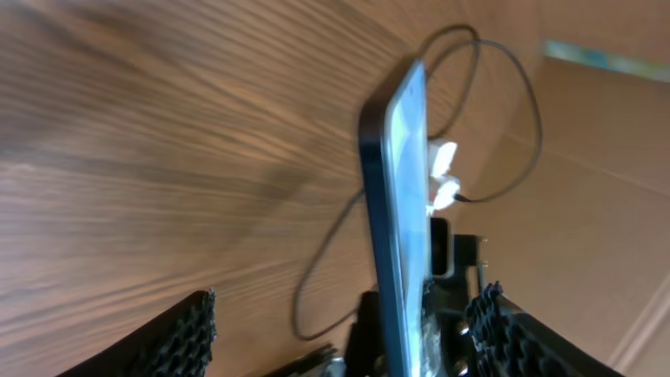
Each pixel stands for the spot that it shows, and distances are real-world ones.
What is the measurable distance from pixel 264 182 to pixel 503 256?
74.5cm

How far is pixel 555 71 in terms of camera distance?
815 millimetres

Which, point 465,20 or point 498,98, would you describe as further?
point 498,98

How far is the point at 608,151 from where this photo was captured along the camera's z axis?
0.743 m

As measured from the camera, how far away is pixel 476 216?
2.945 ft

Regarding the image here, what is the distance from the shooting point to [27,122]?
17.2cm

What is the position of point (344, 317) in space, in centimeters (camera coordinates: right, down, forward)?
(1.6, 23.5, 62.3)

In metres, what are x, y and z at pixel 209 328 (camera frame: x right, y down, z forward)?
(-0.035, 0.038, 0.093)

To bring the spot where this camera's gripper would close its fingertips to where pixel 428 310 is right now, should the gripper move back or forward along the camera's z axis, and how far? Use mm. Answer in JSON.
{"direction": "forward", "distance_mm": 52}

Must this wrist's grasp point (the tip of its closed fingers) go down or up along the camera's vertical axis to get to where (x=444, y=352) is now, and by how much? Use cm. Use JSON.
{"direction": "down", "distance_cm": 5.2}

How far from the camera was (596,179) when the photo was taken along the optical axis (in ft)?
2.464

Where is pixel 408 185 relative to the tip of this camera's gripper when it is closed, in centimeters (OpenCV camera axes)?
(2.2, -3.5, 0.3)

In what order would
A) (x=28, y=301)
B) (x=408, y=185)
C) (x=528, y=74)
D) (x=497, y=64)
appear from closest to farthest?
(x=408, y=185), (x=28, y=301), (x=497, y=64), (x=528, y=74)

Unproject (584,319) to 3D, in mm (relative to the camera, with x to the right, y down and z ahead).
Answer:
(551, 290, 747)

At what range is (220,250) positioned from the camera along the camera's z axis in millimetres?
313

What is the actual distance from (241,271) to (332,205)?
13.4cm

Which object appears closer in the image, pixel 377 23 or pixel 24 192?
pixel 24 192

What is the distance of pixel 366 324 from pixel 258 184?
0.157 meters

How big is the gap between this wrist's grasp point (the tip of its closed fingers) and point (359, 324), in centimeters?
14.9

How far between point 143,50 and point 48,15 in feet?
0.143

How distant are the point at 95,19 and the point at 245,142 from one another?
12.7 centimetres

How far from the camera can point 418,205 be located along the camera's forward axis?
4.61 inches

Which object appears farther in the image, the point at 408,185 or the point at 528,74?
the point at 528,74

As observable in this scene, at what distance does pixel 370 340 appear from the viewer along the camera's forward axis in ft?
0.735

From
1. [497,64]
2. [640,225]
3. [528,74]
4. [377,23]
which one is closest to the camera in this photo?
[377,23]

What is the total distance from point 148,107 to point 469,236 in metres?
0.229

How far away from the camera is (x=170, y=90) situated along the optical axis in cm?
21.7
